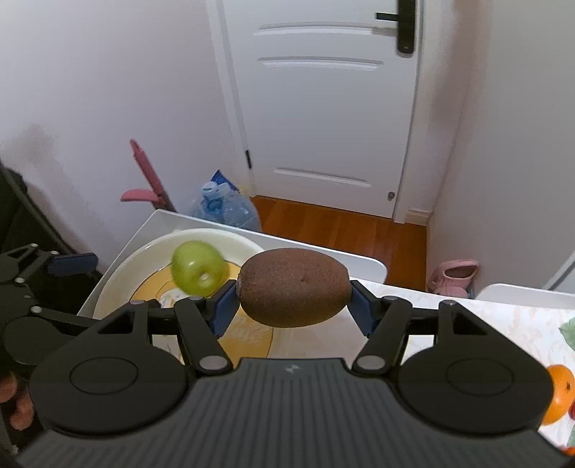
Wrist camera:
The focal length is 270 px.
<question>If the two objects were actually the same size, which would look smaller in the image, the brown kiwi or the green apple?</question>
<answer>the green apple</answer>
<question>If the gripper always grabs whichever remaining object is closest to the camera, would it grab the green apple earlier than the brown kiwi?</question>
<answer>no</answer>
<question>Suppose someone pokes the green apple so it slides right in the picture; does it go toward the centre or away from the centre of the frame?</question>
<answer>toward the centre</answer>
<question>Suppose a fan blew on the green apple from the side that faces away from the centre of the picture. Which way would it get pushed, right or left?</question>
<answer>right</answer>
